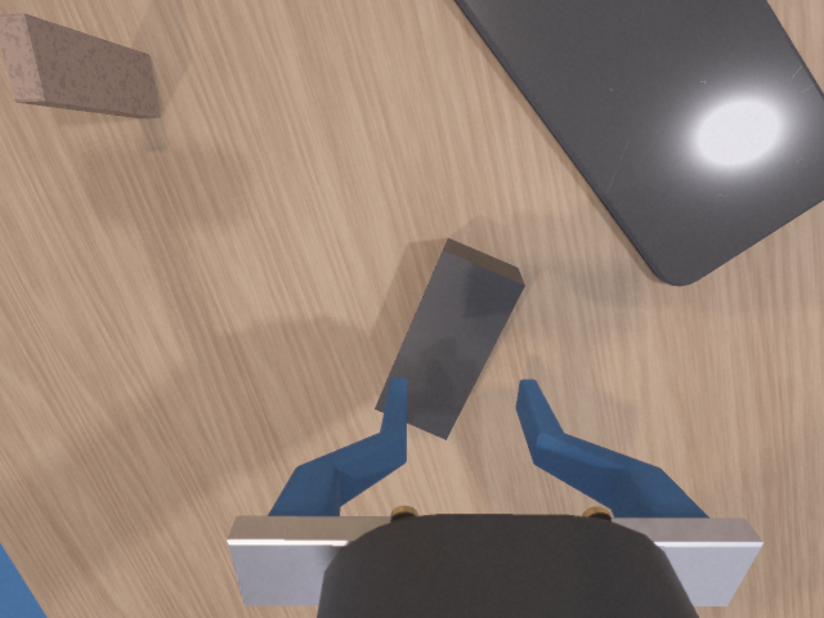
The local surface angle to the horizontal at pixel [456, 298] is 0 deg.
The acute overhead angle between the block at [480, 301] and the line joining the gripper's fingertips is 69 deg.
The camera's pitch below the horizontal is 71 deg.
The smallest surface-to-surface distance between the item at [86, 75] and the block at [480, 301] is 13.6 centimeters.
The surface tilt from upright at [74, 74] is 0 deg.
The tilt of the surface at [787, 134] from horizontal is 0 deg.
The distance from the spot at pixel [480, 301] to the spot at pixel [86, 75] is 16.3 centimeters.
